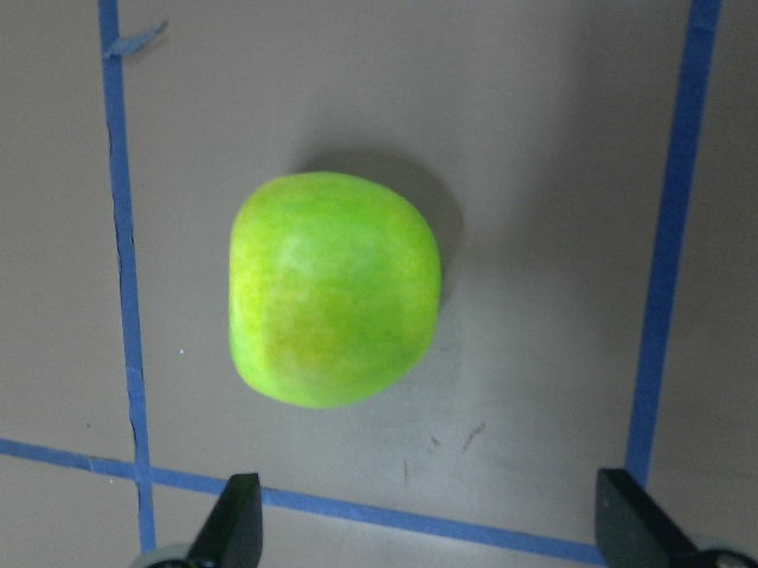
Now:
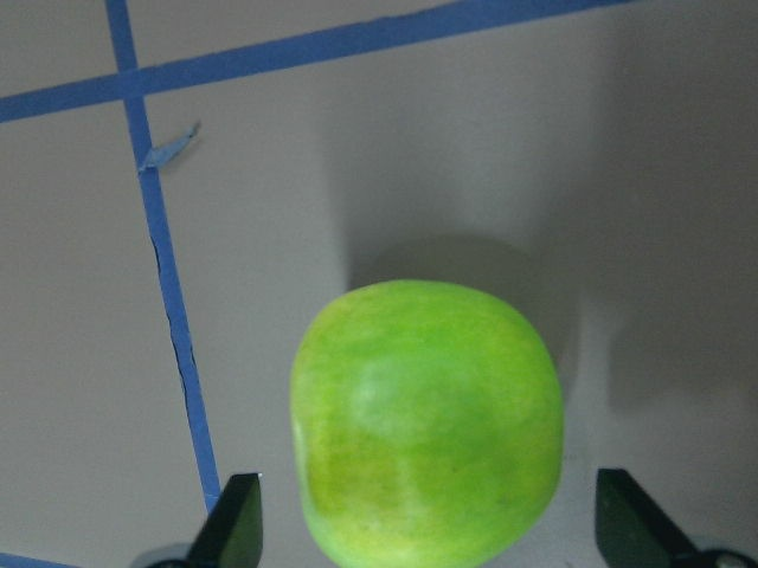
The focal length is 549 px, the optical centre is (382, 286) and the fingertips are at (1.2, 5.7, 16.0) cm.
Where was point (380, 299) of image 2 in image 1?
[312, 178]
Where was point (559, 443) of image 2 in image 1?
[435, 305]
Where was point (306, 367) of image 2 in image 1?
[248, 217]
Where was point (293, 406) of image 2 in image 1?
[233, 250]
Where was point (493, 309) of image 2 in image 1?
[399, 200]
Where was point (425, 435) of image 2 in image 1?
[336, 273]
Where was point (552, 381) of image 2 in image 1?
[435, 257]
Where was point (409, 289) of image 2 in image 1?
[335, 175]
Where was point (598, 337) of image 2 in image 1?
[477, 243]
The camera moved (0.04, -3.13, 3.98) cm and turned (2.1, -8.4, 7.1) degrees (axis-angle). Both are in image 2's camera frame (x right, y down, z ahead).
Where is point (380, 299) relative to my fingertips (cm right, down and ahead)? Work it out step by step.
Same point in image 1: (312, 178)
Lens distortion: small
Corrected for the turn = (312, 178) rotated by (-2.1, 8.4, -7.1) degrees = (382, 204)
Disparity in y = 204 - 299 = -95 px
Pixels from centre = 204 - 286 = -82 px
Depth = (focal length * move down - pixels from centre * move ahead) / disparity = (549 * (-3.13) - (-82) * 3.98) / (-95) = (-1718.37 - (-326.36)) / (-95) = -1392.01 / (-95) = 14.7 cm
Right of the camera = (x - centre x) * depth / focal length = (380 - 382) * 14.7 / 549 = -0.1 cm
Down from the camera = (y - centre y) * depth / focal length = (299 - 286) * 14.7 / 549 = 0.3 cm
From the fingertips = (right, down, depth) - fingertips = (-0.1, 0.3, 14.7) - (1.2, 5.7, 16.0) = (-1.3, -5.4, -1.3) cm
Would the fingertips close on that exact spot? no
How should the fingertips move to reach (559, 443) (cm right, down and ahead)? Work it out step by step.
Same point in image 1: (435, 305)
Lens distortion: small
Corrected for the turn = (435, 305) rotated by (-2.1, 8.4, -7.1) degrees = (521, 314)
Disparity in y = 314 - 443 = -129 px
Pixels from centre = 314 - 286 = 28 px
Depth = (focal length * move down - pixels from centre * move ahead) / disparity = (549 * (-3.13) - 28 * 3.98) / (-129) = (-1718.37 - 111.44) / (-129) = -1829.81 / (-129) = 14.2 cm
Right of the camera = (x - centre x) * depth / focal length = (559 - 382) * 14.2 / 549 = 4.6 cm
Down from the camera = (y - centre y) * depth / focal length = (443 - 286) * 14.2 / 549 = 4.1 cm
From the fingertips = (right, down, depth) - fingertips = (4.6, 4.1, 14.2) - (1.2, 5.7, 16.0) = (3.4, -1.6, -1.8) cm
Would the fingertips close on that exact spot? no
